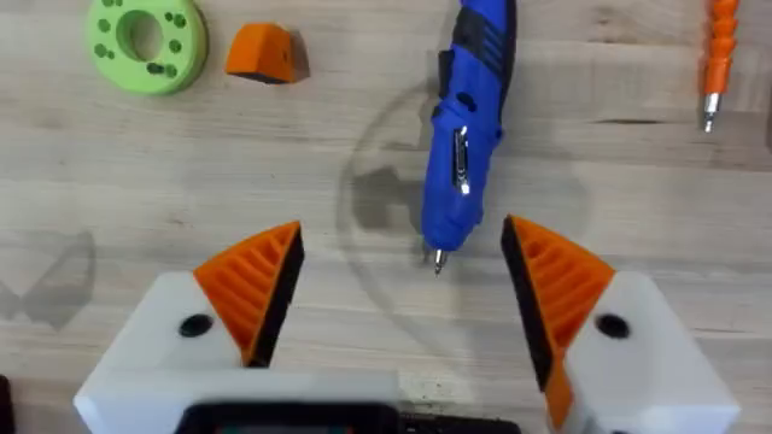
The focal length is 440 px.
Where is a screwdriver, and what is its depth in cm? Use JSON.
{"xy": [467, 121], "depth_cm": 31.8}
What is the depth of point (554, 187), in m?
0.364
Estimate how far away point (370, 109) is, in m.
0.361
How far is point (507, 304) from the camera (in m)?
0.387
